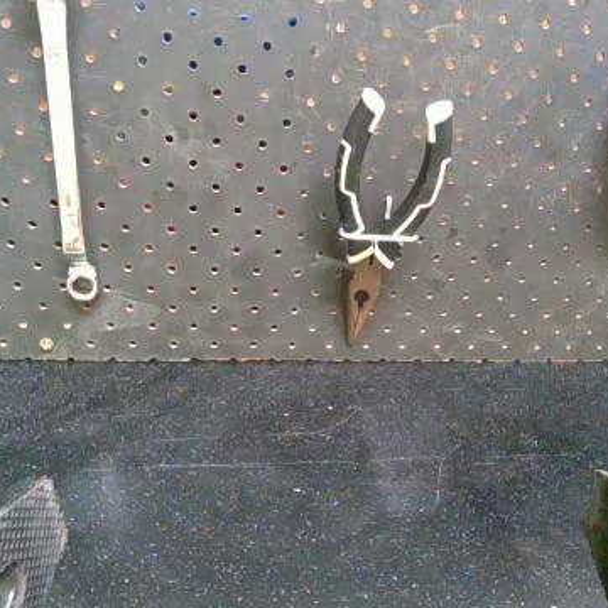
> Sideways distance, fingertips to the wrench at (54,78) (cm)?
14.6 centimeters to the left
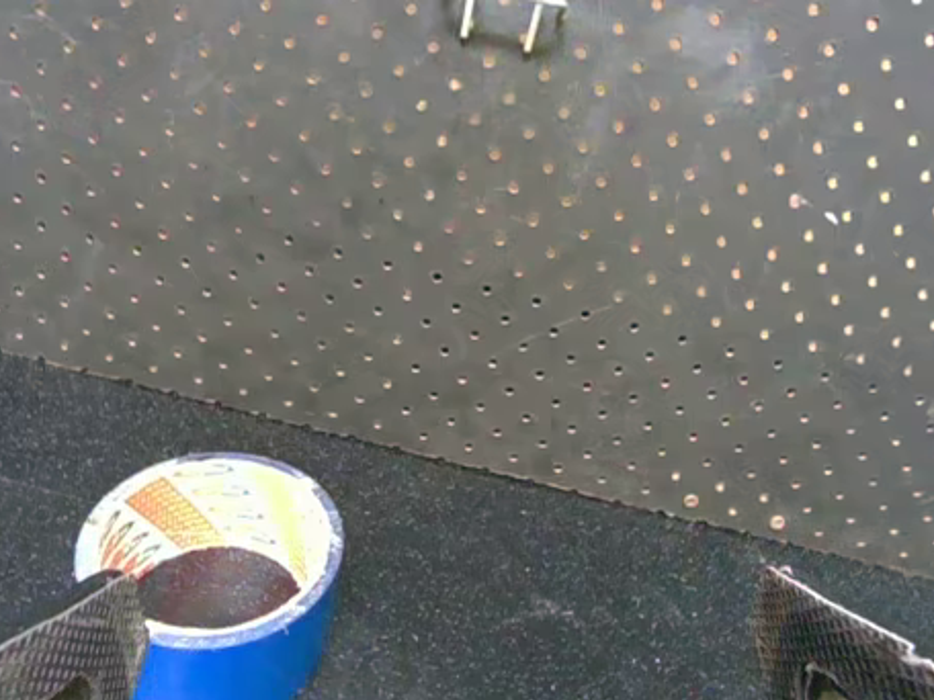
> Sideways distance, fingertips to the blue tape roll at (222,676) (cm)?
7.2 centimeters to the left
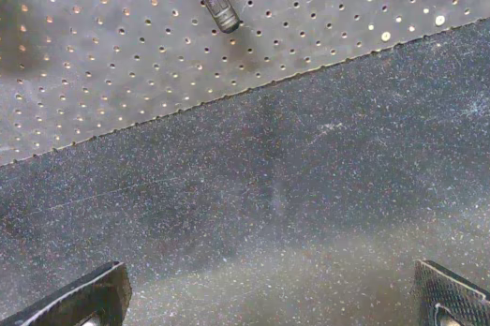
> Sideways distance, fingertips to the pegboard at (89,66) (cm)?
17.6 centimeters to the left
